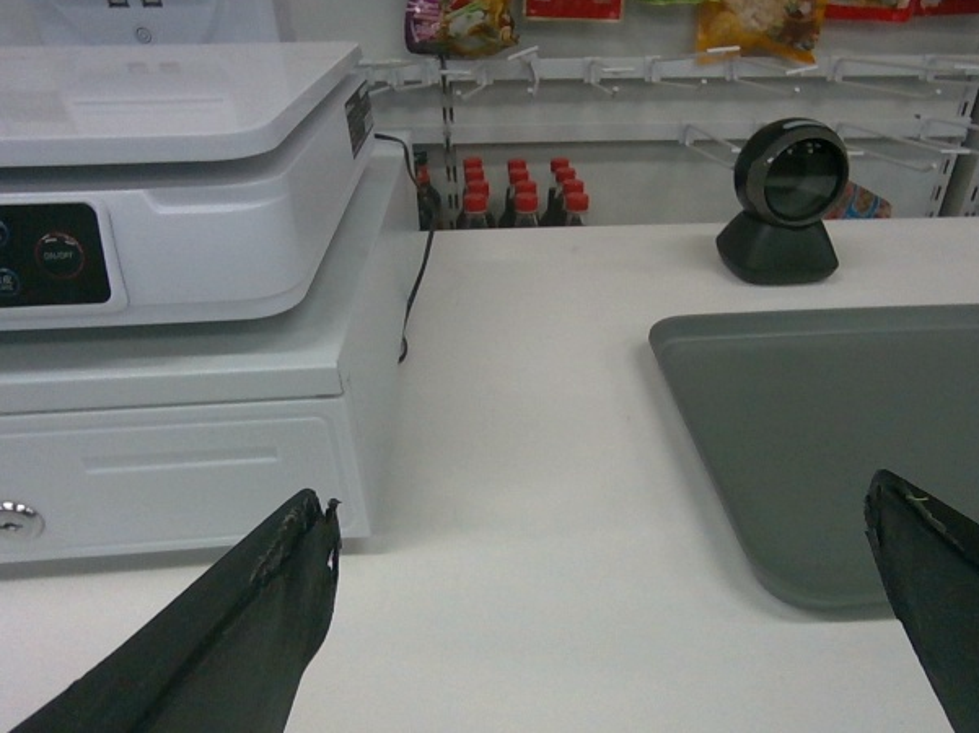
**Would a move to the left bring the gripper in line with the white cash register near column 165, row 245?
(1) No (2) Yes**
2

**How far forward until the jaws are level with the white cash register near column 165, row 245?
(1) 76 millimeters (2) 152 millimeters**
2

